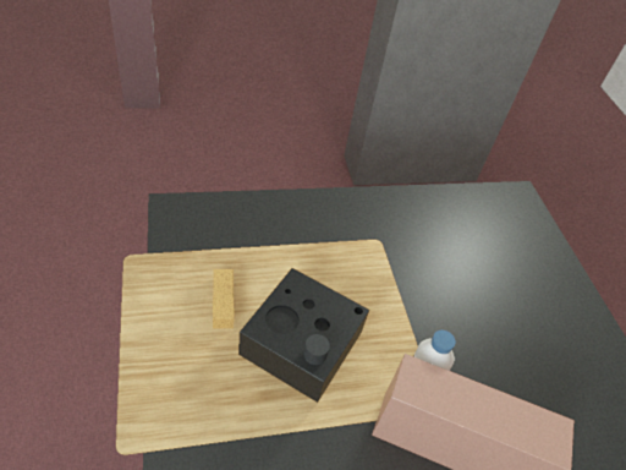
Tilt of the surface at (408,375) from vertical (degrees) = 90°
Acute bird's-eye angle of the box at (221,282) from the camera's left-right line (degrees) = 84°
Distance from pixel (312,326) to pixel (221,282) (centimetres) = 18 centimetres
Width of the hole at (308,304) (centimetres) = 2 centimetres
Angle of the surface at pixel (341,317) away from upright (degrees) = 90°
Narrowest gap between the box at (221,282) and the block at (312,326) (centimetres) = 3 centimetres
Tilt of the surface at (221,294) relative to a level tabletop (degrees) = 0°
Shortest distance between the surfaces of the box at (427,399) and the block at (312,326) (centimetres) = 8 centimetres
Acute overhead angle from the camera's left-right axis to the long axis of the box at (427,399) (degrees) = 21°
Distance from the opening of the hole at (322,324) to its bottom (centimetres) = 1 centimetre
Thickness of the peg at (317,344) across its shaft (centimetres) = 3 centimetres
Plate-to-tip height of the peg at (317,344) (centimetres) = 3 centimetres
